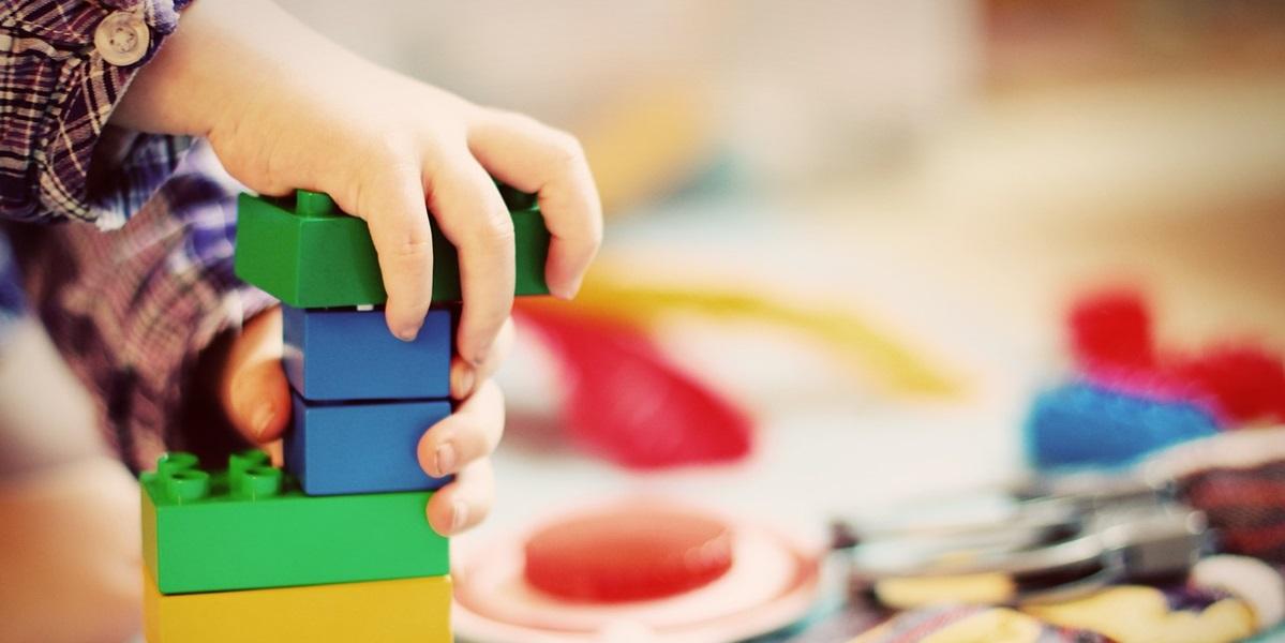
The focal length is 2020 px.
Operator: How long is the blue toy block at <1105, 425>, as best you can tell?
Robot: 52 mm
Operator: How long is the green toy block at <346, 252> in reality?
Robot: 61 mm
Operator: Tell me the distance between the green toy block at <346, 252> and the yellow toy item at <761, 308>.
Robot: 383 mm
